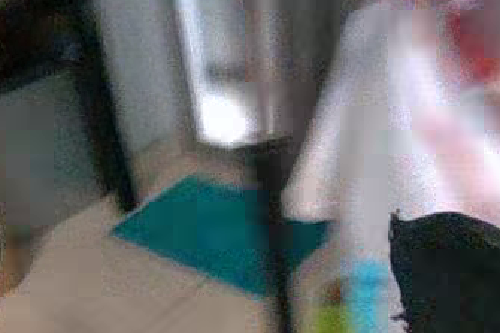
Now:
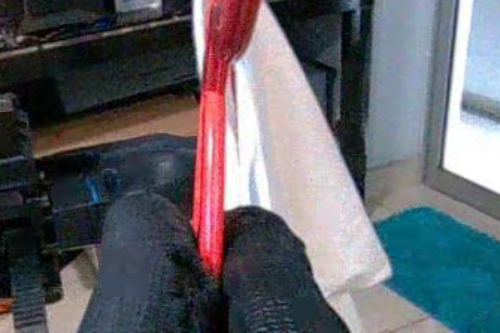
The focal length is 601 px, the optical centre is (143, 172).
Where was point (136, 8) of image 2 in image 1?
out of view
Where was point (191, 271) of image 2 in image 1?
on the gripper
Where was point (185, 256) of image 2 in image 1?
on the gripper
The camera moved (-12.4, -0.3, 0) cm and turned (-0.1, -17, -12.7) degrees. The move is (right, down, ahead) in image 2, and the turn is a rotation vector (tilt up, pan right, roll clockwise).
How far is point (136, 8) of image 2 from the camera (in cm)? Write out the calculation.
Match in image 1: out of view, so can't triangulate
Depth by eye ≈ 121.3 cm
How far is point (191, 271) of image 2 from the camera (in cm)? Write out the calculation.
Match in image 1: it moves with the camera, so can't triangulate
Depth by eye ≈ 7.4 cm
